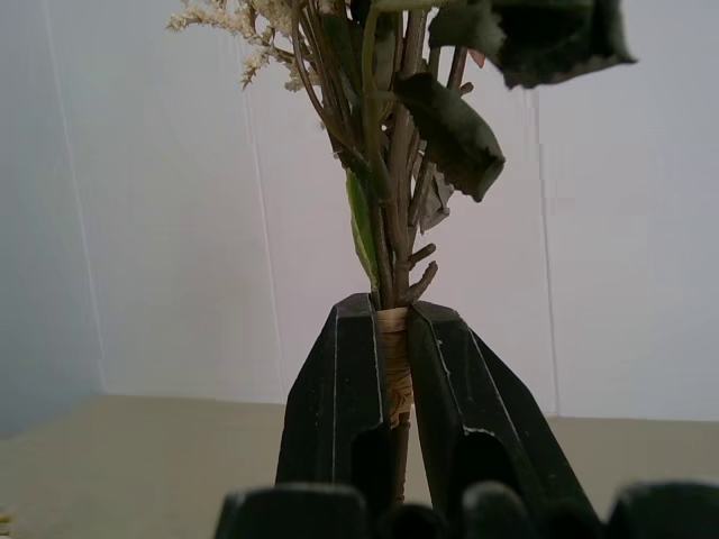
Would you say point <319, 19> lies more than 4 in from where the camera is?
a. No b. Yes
a
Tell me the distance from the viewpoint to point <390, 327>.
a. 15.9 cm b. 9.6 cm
b
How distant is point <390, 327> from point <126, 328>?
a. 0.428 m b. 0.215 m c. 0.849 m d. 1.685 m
c
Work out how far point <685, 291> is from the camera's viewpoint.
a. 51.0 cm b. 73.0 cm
a
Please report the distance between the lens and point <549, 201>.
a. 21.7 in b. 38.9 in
a
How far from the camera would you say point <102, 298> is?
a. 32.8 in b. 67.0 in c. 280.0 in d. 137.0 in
a
